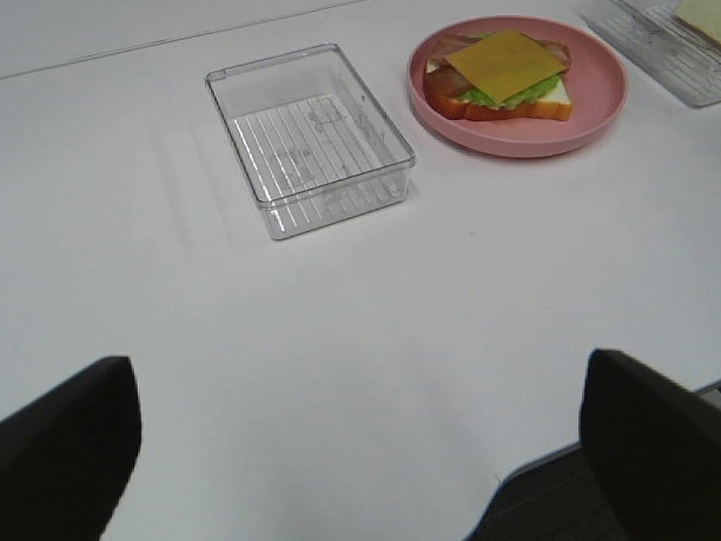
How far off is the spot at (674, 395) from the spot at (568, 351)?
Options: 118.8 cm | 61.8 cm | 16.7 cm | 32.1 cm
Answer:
32.1 cm
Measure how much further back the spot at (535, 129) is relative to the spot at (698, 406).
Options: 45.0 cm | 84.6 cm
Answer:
45.0 cm
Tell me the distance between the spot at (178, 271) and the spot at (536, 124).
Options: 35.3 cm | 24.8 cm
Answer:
35.3 cm
